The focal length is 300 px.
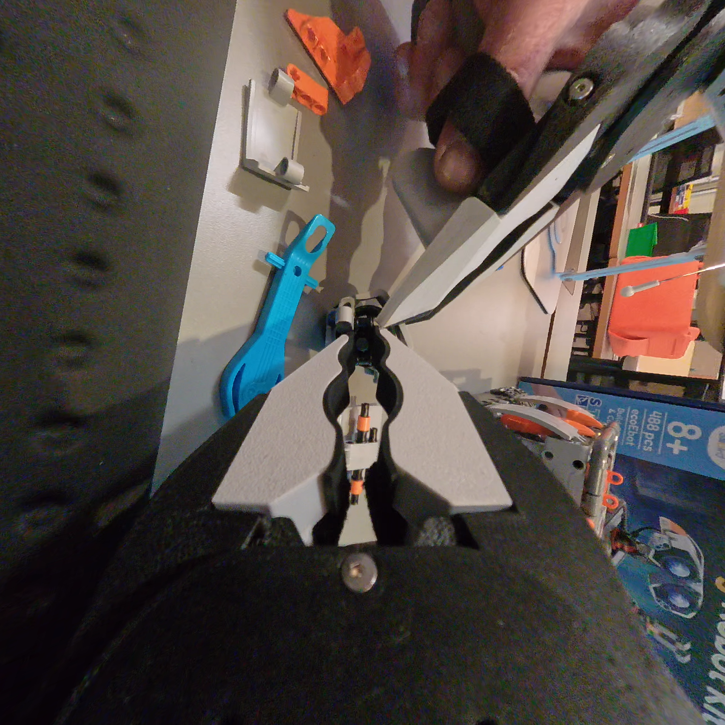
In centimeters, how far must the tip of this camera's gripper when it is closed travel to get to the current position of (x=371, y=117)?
12.5

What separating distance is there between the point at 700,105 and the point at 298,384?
2.613 m

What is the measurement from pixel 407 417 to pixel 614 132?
0.129 metres

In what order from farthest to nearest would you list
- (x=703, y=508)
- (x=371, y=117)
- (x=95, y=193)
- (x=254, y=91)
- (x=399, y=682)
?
(x=703, y=508), (x=371, y=117), (x=254, y=91), (x=95, y=193), (x=399, y=682)

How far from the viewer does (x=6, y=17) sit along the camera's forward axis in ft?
0.226

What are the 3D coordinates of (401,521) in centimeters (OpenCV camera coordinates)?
(2.6, 10.6, 20.3)

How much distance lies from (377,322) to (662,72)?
123 millimetres

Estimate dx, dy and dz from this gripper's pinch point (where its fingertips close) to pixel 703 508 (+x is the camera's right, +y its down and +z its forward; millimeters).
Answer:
(305, 145, 120)

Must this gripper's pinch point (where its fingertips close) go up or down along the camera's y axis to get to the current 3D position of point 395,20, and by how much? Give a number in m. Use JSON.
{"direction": "up", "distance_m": 0.181}

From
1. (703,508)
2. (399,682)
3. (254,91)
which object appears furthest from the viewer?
(703,508)

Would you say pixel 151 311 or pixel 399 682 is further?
pixel 151 311

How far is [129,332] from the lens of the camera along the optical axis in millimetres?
93

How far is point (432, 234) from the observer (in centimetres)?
12.9

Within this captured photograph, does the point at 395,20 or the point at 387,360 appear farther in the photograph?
the point at 395,20

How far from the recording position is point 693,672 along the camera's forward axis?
0.265m

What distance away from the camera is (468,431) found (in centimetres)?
8.1

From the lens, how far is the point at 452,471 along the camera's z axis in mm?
70

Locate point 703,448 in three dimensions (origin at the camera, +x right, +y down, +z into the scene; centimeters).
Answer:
(31.0, 7.8, 27.7)

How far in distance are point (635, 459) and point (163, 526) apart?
1.336 feet

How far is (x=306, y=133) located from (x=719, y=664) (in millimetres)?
501

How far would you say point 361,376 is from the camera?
193mm

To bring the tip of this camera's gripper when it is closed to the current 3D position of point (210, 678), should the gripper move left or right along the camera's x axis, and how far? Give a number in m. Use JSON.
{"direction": "left", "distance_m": 0.020}

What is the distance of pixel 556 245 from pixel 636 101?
374 millimetres

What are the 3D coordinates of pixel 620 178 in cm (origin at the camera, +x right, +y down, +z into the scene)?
(133.7, -95.2, 157.6)

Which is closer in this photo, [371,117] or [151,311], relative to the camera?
[151,311]

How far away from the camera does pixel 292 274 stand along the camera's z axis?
0.455ft

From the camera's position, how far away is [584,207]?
527mm
